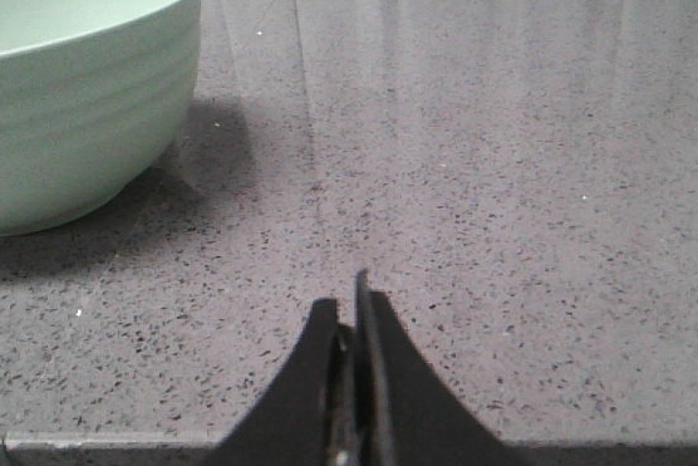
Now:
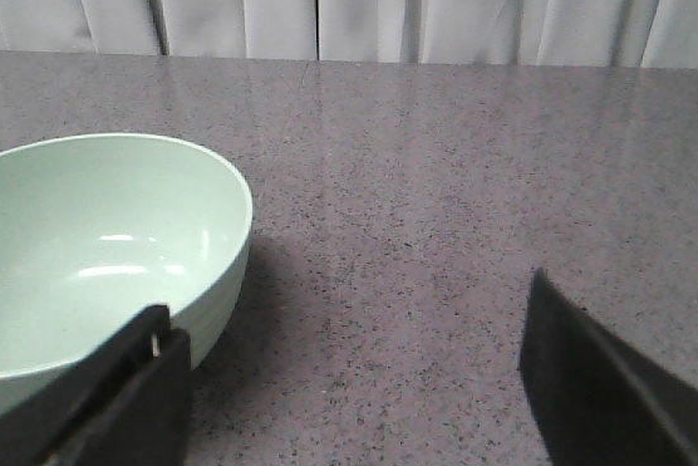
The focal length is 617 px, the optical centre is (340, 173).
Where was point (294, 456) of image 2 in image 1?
[263, 246]
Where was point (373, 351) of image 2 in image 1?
[353, 165]
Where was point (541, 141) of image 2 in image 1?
[530, 15]
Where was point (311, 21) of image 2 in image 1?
out of view
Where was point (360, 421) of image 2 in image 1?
[339, 215]
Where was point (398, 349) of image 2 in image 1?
[381, 162]
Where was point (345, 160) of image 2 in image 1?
[321, 43]
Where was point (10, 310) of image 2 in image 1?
out of view
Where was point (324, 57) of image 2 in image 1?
out of view
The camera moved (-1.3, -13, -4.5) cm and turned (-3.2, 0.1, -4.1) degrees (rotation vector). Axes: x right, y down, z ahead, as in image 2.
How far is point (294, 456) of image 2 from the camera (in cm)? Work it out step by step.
Match in image 1: (263, 246)
Lens distortion: small
Corrected for the turn = (263, 246) rotated by (3.2, -0.1, 4.1) degrees = (259, 206)
Disparity in y = 206 - 456 = -250 px
Pixels from centre = 206 - 173 = 33 px
Depth = (focal length * move down - pixels from centre * move ahead) / disparity = (617 * (-13) - 33 * (-4.5)) / (-250) = (-8021 - (-148.5)) / (-250) = -7872.5 / (-250) = 31.5 cm
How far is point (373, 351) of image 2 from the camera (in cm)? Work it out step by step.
Match in image 1: (353, 165)
Lens distortion: small
Corrected for the turn = (353, 165) rotated by (3.2, -0.1, 4.1) degrees = (354, 131)
Disparity in y = 131 - 351 = -220 px
Pixels from centre = 131 - 173 = -42 px
Depth = (focal length * move down - pixels from centre * move ahead) / disparity = (617 * (-13) - (-42) * (-4.5)) / (-220) = (-8021 - 189) / (-220) = -8210 / (-220) = 37.3 cm
